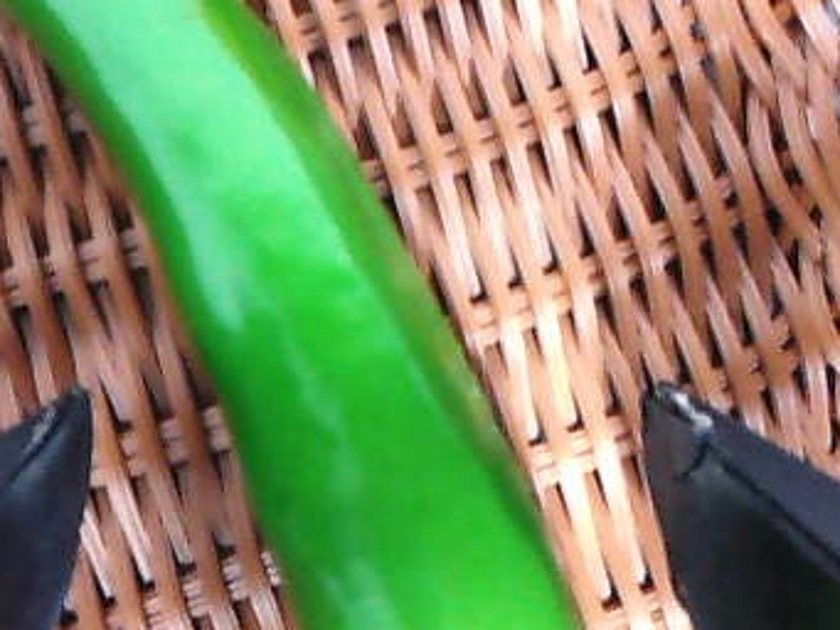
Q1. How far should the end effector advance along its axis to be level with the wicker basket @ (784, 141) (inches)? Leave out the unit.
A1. 1.2

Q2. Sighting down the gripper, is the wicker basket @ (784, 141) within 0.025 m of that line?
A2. Nope.

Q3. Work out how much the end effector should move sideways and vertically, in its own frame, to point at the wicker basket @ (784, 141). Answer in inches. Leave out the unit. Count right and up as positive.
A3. [2.2, 1.0]

